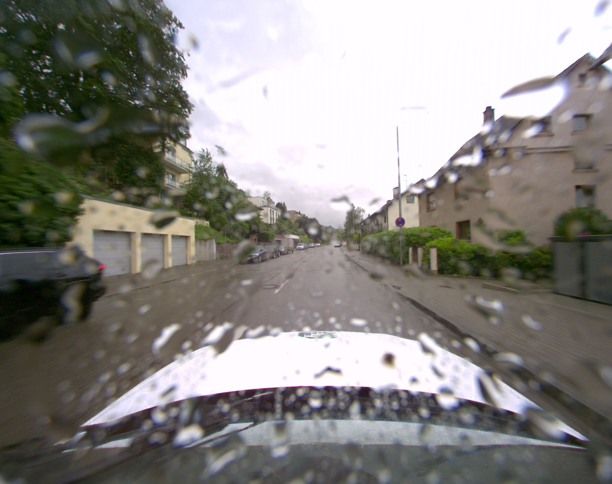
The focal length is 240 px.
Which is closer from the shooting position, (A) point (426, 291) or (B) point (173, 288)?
(A) point (426, 291)

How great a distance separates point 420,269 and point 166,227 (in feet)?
52.3

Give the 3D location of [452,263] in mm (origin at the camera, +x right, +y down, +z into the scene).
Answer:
(6530, 954, 10388)

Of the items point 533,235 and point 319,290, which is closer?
point 319,290

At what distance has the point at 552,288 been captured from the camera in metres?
5.71

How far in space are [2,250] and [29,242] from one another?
596 millimetres

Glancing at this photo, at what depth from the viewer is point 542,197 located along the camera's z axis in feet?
41.5

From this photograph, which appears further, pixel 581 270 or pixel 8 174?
pixel 8 174

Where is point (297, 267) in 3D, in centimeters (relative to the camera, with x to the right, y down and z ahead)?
(-53, 154, 1461)

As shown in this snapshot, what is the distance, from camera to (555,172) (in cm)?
1256

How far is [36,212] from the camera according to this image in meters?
7.98

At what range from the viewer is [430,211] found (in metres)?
20.7

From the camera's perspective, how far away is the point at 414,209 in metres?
38.0

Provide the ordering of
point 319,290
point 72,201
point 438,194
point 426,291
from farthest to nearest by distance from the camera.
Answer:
1. point 438,194
2. point 72,201
3. point 319,290
4. point 426,291

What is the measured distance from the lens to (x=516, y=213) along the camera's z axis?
12.8 metres

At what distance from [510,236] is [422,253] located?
12.3 ft

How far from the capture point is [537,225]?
1266 centimetres

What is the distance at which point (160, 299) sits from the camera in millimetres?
7701

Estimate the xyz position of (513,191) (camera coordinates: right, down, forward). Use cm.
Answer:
(1147, -276, 1277)

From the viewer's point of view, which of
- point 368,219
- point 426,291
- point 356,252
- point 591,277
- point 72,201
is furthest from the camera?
point 368,219

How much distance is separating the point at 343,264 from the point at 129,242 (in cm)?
1262

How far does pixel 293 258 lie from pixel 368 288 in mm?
15270

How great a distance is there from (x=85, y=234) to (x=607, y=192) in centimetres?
2607
